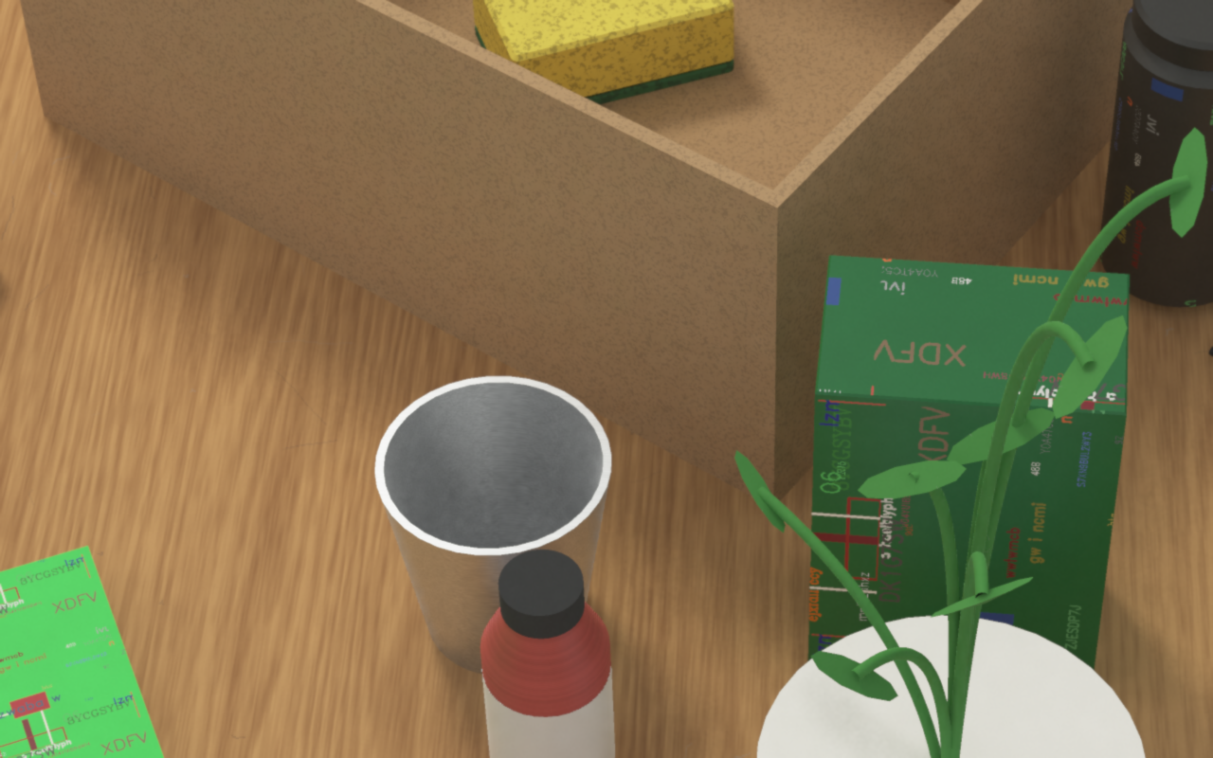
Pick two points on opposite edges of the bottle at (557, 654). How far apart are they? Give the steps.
Actual size: about 4.6 cm
Edges: (482, 657), (609, 652)
Size in pixels = sqrt((609 - 482)^2 + (657 - 652)^2) = 127 px
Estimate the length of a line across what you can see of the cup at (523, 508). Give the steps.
Actual size: about 8.2 cm
Edges: (401, 552), (608, 478)
Size in pixels = sqrt((608 - 401)^2 + (552 - 478)^2) = 220 px
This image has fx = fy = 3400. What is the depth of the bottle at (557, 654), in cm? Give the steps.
Distance = focal length * actual size / size in pixels = 3400 * 4.6 / 127 = 123.1 cm
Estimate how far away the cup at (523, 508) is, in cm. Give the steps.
Distance = focal length * actual size / size in pixels = 3400 * 8.2 / 220 = 126.7 cm
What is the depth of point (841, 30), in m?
1.552
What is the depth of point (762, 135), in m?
1.507
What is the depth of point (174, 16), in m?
1.412
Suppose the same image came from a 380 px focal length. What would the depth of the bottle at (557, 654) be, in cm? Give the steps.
Distance = focal length * actual size / size in pixels = 380 * 4.6 / 127 = 13.8 cm
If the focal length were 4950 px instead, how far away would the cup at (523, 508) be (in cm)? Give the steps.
Distance = focal length * actual size / size in pixels = 4950 * 8.2 / 220 = 184.5 cm
